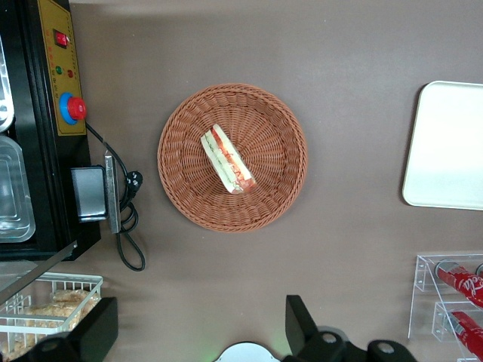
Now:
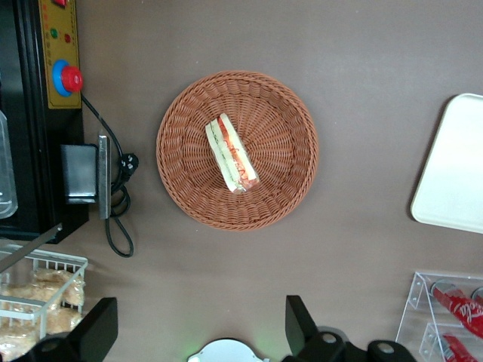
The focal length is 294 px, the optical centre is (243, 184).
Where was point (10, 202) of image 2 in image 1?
[28, 226]
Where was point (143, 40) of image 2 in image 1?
[136, 68]
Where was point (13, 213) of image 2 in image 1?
[32, 235]
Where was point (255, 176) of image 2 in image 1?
[250, 176]
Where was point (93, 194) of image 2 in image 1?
[103, 211]
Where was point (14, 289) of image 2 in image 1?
[36, 311]
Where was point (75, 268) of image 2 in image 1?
[92, 286]
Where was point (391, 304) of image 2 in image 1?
[398, 289]
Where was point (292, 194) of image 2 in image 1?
[288, 191]
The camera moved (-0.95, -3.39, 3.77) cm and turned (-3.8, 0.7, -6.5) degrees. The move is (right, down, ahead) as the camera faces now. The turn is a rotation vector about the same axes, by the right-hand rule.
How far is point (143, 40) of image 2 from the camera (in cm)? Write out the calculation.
Same point in image 1: (136, 68)
Lens distortion: small
With the camera's turn undone = (136, 68) rotated by (3.8, -0.7, 6.5) degrees = (144, 32)
Disparity in y = 32 - 40 = -8 px, too small to triangulate
Depth by eye ~ 53.1 cm
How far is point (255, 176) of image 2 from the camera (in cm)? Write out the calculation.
Same point in image 1: (250, 176)
Lens distortion: small
With the camera's turn undone = (250, 176) rotated by (3.8, -0.7, 6.5) degrees = (248, 157)
Disparity in y = 157 - 176 = -19 px
Pixels from centre = 157 - 184 = -27 px
Depth = (focal length * move down - pixels from centre * move ahead) / disparity = (294 * (-3.39) - (-27) * 3.77) / (-19) = (-996.66 - (-101.79)) / (-19) = -894.87 / (-19) = 47.1 cm
